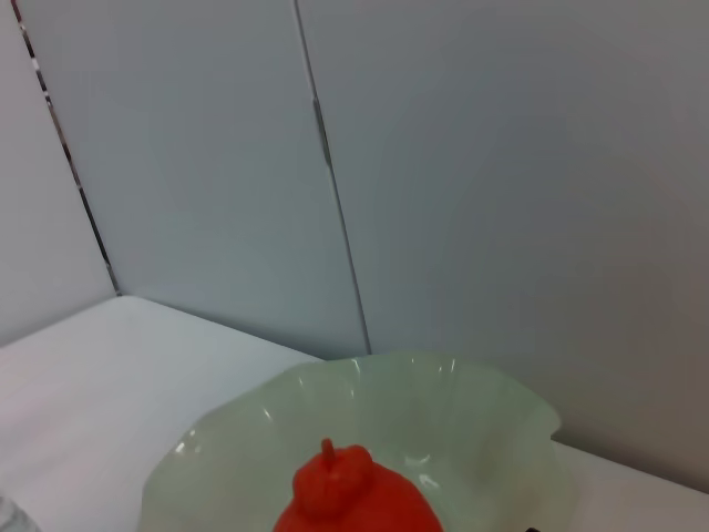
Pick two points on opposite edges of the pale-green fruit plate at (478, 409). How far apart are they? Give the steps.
True size ≈ 21.5 cm
Opposite edges: (178, 442), (550, 442)
Size in pixels = 550 - 178 = 372 px
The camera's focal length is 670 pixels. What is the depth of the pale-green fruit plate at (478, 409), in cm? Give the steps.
Depth = focal length * true size / size in pixels = 670 * 21.5 / 372 = 38.7 cm
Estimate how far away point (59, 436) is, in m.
0.53
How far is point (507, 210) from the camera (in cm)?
39.3
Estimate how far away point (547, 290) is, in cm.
39.7
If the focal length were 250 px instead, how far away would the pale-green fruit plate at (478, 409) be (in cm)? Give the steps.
Depth = focal length * true size / size in pixels = 250 * 21.5 / 372 = 14.4 cm
